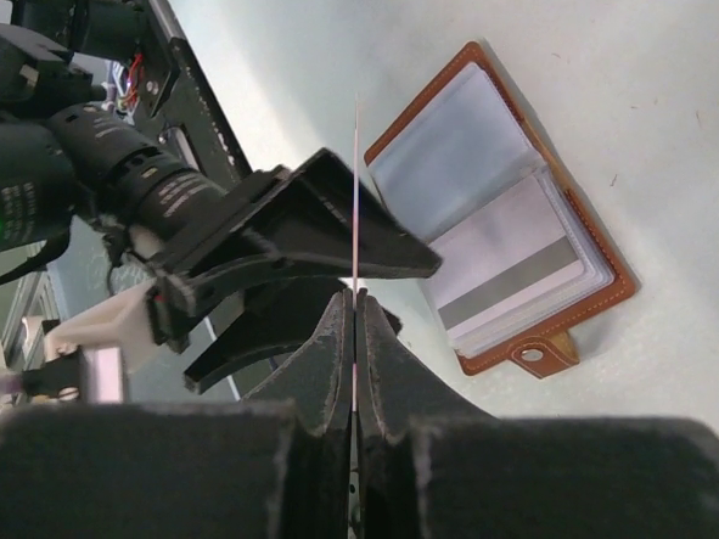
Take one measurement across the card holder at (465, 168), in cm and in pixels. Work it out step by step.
True size ≈ 17.4 cm
Opposite edges: (410, 106), (573, 364)
Apparent size = √((573 - 410)² + (364 - 106)²) = 305 px
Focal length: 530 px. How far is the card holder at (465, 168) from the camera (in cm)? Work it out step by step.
Depth = focal length × true size / apparent size = 530 × 17.4 / 305 = 30.2 cm
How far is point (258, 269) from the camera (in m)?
0.214
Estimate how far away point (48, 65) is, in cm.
26.7
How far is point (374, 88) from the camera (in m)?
0.348
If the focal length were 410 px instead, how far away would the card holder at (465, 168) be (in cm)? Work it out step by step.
Depth = focal length × true size / apparent size = 410 × 17.4 / 305 = 23.4 cm
